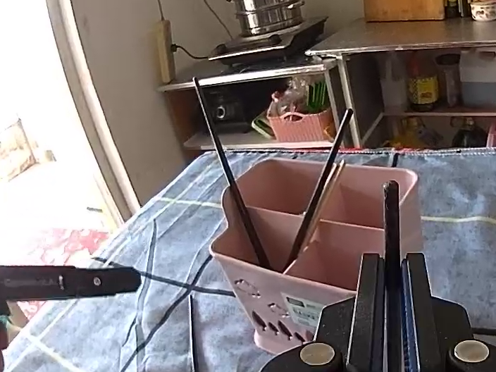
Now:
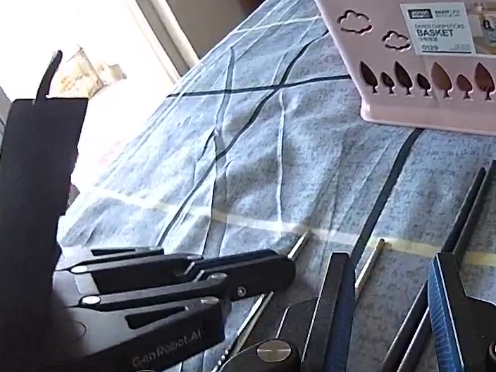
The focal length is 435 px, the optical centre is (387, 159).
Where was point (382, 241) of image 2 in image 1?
out of view
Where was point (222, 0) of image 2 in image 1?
[156, 120]
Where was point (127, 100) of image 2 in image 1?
[56, 185]
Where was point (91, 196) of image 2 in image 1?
[29, 344]
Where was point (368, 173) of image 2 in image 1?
out of view
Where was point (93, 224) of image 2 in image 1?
out of view
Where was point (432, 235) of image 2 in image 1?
out of view
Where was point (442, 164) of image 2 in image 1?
out of view
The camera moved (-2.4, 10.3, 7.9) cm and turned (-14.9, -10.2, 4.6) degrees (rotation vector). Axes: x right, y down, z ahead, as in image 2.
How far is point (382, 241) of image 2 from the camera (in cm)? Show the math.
Match in image 1: out of view, so can't triangulate
Depth ≈ 22.2 cm
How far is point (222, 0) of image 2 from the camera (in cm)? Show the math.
Match in image 1: (156, 120)
Lens distortion: too large to triangulate
Depth ≈ 141.5 cm
